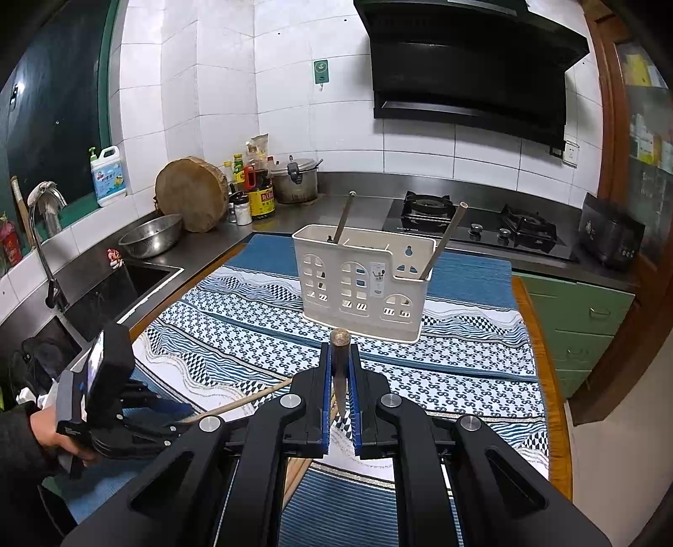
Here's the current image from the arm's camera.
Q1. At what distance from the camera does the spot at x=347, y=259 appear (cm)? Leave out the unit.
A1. 33.3

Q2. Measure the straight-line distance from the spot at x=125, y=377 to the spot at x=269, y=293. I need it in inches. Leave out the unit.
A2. 14.0

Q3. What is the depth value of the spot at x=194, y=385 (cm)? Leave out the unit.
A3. 31.6

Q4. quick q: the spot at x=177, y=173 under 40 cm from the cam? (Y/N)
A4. N.

